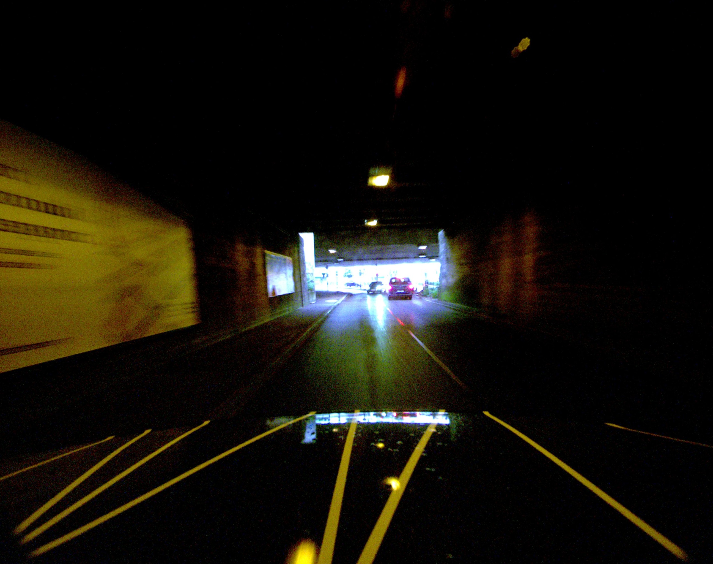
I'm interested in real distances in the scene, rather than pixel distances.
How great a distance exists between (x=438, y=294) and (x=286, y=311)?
9638 millimetres

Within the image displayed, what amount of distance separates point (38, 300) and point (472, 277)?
12353mm

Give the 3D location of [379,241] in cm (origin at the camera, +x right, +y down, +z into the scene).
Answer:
(187, -364, 2127)

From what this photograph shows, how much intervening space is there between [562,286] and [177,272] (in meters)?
8.80

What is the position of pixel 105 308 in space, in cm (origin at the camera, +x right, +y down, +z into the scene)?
(-349, 33, 345)

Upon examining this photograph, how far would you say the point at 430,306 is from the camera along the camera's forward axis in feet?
50.6

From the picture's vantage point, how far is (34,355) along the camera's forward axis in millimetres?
2696

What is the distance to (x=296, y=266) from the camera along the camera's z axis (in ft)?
46.1

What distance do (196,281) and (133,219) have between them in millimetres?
1777

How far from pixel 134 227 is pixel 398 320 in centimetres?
879

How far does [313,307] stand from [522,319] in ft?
34.9

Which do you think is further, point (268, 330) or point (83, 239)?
point (268, 330)

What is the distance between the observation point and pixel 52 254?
290 centimetres

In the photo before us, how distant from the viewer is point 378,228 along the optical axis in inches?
554

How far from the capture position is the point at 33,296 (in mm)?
2701

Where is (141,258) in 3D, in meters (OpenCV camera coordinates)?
(-3.51, -0.43, 4.06)

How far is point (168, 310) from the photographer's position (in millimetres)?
4569

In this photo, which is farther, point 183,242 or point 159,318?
point 183,242

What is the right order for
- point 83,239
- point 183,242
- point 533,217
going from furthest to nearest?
point 533,217 > point 183,242 > point 83,239

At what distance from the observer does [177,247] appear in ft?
16.1

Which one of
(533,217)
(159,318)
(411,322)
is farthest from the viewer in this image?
(411,322)

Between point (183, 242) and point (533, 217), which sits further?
point (533, 217)

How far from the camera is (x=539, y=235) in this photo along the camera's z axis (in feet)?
23.4
